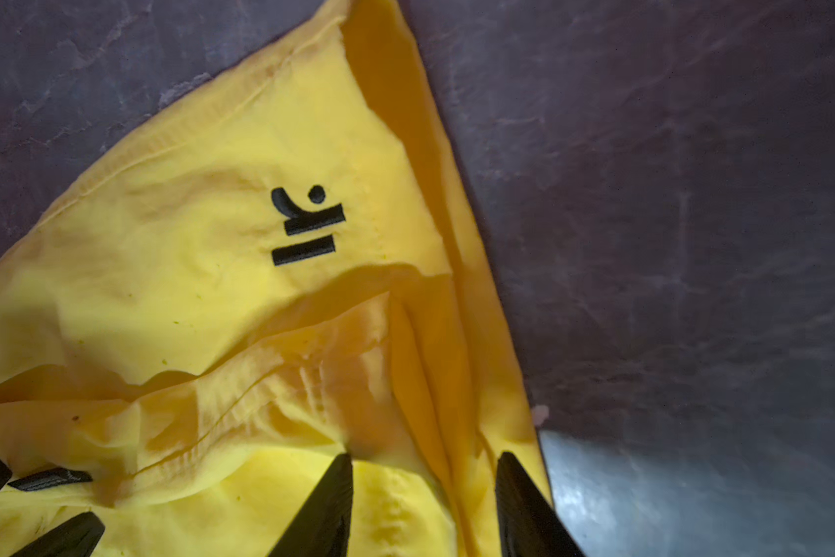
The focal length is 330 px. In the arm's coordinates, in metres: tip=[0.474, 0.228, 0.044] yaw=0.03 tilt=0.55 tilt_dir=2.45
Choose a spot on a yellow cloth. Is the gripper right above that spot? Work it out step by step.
Yellow cloth: pixel (166, 363)
Spot straight below the gripper: (417, 471)
Offset right in the picture ≈ -0.140 m
Offset up in the picture ≈ 0.006 m
Picture right, in the arm's axes = (cos(yaw), sin(yaw)) = (cos(0.03), sin(0.03)) = (1.000, 0.030)
Picture up, in the arm's axes = (-sin(yaw), cos(yaw)) = (-0.030, 1.000)
Move = offset right × picture right + offset up × picture up = -0.140 × (1.000, 0.030) + 0.006 × (-0.030, 1.000) = (-0.140, 0.002) m
New position = tip + move = (0.474, 0.228) + (-0.140, 0.002) = (0.334, 0.230) m
Length of the move = √((-0.140)² + 0.002²) = 0.140 m
Lined up (within 0.02 m)? 0.140 ≥ 0.02, so no
